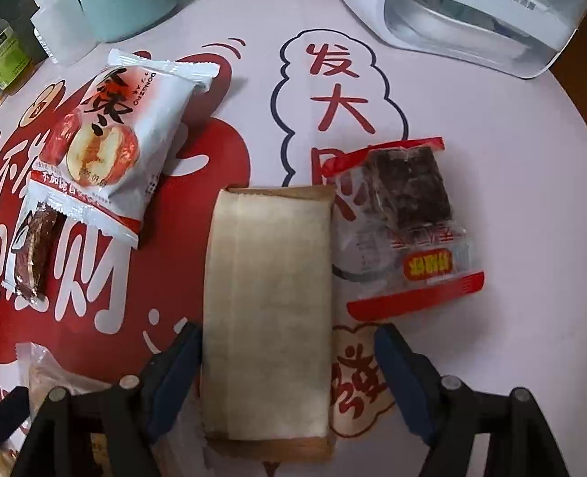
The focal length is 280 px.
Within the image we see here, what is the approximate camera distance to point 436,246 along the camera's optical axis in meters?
0.119

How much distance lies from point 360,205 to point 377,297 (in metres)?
0.050

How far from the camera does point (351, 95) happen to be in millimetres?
166

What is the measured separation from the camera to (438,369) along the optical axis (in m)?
0.112

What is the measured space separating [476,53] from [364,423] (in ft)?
1.034

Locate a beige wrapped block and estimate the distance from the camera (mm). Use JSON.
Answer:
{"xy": [266, 303], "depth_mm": 110}

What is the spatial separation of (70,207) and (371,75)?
219 mm

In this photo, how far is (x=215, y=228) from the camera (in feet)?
0.394

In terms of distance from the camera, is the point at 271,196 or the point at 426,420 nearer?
the point at 426,420

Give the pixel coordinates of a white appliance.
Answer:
(468, 4)

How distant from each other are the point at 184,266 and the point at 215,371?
5.5 cm

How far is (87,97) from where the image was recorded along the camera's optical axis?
111 mm

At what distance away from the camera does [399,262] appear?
0.115m

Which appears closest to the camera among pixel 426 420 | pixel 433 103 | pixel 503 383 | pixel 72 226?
pixel 426 420

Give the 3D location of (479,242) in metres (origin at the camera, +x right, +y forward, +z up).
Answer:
(0.108, 0.133, -0.001)

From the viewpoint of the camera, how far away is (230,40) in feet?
0.632

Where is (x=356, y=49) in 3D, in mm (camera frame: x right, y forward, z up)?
(53, 186, 159)

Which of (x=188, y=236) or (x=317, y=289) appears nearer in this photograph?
(x=317, y=289)

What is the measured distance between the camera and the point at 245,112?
0.160 m

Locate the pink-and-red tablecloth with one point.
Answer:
(534,169)
